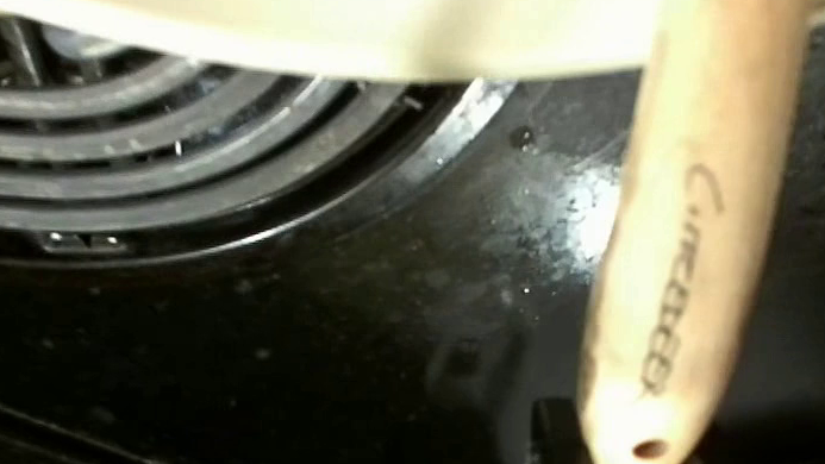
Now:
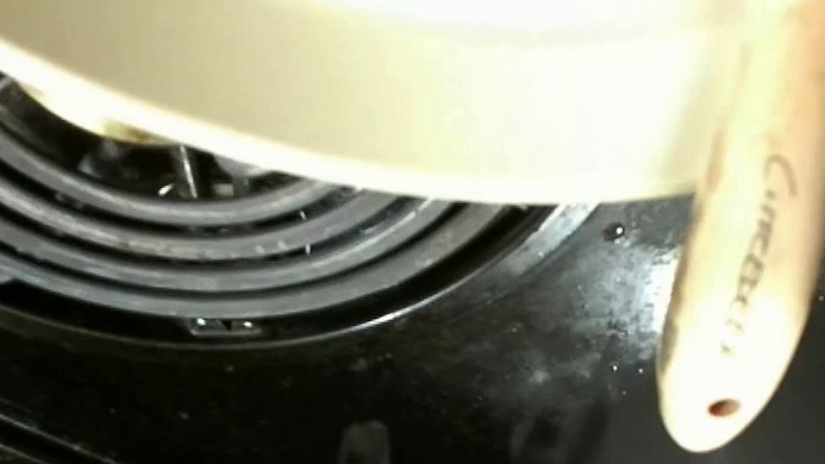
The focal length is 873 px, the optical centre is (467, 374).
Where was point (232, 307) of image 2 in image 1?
[83, 218]
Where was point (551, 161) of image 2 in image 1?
[423, 30]
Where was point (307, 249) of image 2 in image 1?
[177, 148]
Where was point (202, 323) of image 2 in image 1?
[57, 237]
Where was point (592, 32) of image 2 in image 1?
out of view
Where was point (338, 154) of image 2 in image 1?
[150, 11]
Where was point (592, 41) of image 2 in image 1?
out of view
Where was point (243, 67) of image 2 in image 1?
out of view
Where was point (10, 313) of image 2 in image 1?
out of view
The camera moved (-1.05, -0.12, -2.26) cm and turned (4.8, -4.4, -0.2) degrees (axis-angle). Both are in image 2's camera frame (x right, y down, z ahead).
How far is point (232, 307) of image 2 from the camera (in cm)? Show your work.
Match in image 1: (83, 218)
Lens distortion: small
With the camera's turn undone = (83, 218) rotated by (-4.8, 4.4, 0.2) degrees = (165, 295)
Disparity in x = 165 - 232 = -67 px
Pixels from centre = 165 - 467 = -302 px
Depth = (focal length * move right - pixels from centre * move ahead) / disparity = (873 * (-1.05) - (-302) * (-2.26)) / (-67) = (-916.65 - 682.52) / (-67) = -1599.17 / (-67) = 23.9 cm
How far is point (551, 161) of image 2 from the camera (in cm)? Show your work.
Match in image 1: (423, 30)
Lens distortion: small
With the camera's turn undone = (423, 30) rotated by (-4.8, 4.4, 0.2) degrees = (491, 112)
Disparity in x = 491 - 551 = -60 px
Pixels from centre = 491 - 467 = 24 px
Depth = (focal length * move right - pixels from centre * move ahead) / disparity = (873 * (-1.05) - 24 * (-2.26)) / (-60) = (-916.65 - (-54.24)) / (-60) = -862.41 / (-60) = 14.4 cm
